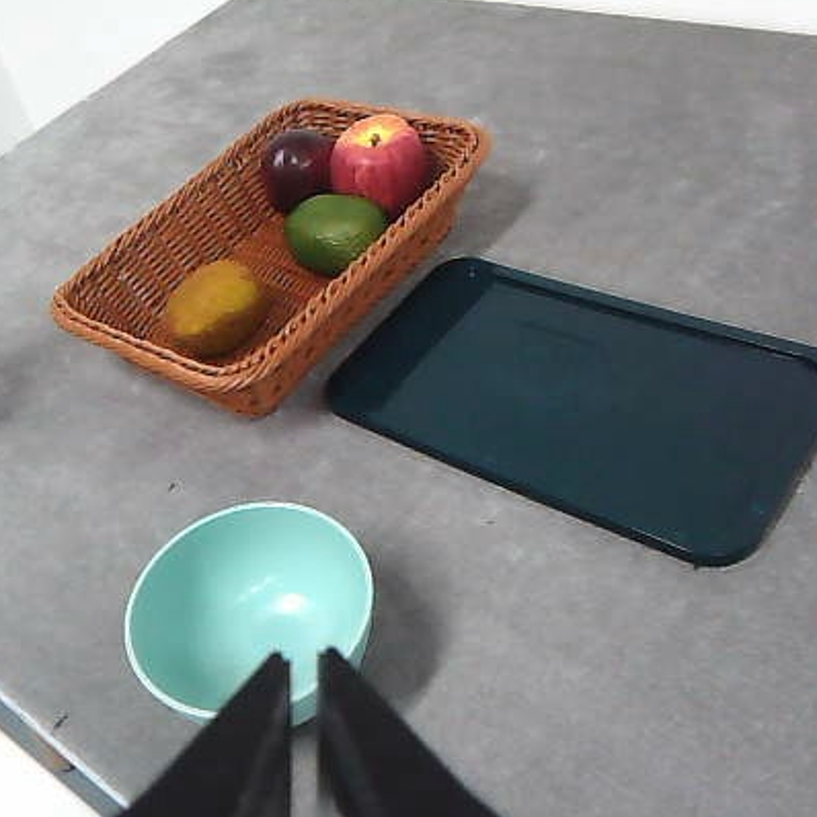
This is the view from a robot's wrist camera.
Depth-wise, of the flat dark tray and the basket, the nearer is the flat dark tray.
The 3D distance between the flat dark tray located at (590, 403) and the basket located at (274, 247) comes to 27.9 centimetres.
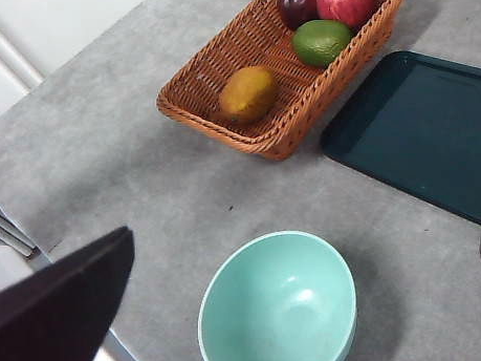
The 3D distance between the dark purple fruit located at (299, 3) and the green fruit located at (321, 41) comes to 8.0 centimetres.
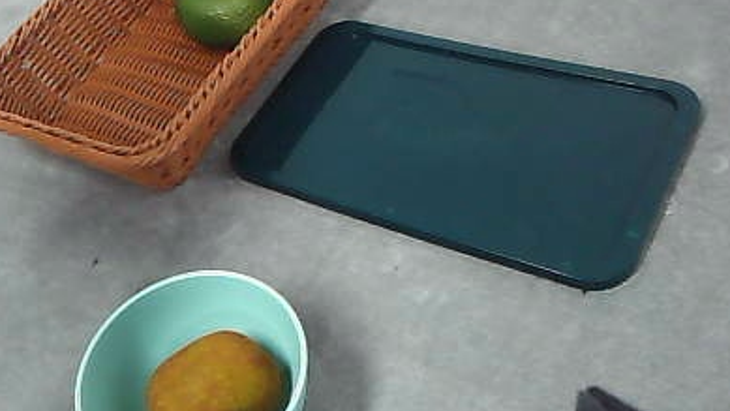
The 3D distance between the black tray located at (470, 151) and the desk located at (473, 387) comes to 16.3 centimetres.
